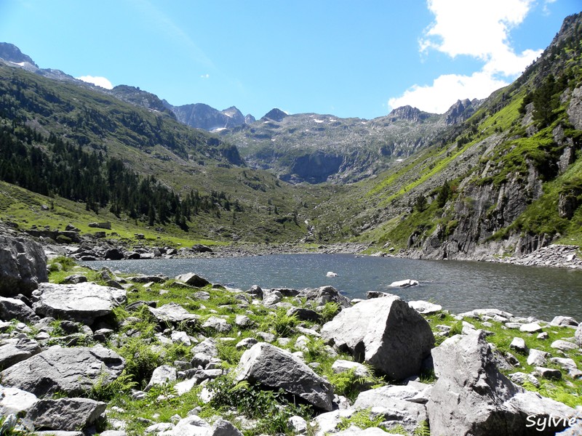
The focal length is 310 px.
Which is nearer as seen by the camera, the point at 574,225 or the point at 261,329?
the point at 261,329

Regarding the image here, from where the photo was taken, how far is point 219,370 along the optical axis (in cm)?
934

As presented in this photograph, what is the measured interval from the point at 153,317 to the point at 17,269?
6.74 meters

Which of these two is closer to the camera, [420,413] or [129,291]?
[420,413]

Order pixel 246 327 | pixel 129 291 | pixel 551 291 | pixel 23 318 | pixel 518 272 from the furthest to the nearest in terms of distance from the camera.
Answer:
pixel 518 272 → pixel 551 291 → pixel 129 291 → pixel 246 327 → pixel 23 318

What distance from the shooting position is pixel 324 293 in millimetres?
23906

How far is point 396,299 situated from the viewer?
37.8 feet

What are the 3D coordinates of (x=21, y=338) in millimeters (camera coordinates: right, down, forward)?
(-8023, 3584, 9195)

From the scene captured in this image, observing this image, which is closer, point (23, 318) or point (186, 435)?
point (186, 435)

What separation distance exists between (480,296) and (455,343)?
1096 inches

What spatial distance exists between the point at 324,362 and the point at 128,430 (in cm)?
674

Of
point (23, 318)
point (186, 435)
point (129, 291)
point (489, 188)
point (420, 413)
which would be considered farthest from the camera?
point (489, 188)

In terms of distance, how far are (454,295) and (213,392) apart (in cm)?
3195

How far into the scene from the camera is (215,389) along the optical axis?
7934mm

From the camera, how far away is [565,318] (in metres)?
18.9

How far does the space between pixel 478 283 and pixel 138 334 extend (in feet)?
134

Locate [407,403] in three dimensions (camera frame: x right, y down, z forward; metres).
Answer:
(2.79, 4.48, 7.44)

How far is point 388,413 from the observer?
6.96m

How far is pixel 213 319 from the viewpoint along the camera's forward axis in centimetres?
1577

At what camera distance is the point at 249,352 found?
921cm

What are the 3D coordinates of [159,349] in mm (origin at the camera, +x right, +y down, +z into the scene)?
(-4599, 4625, 10820)

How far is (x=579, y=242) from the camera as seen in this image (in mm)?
52375

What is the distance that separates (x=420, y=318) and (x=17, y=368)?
39.4ft
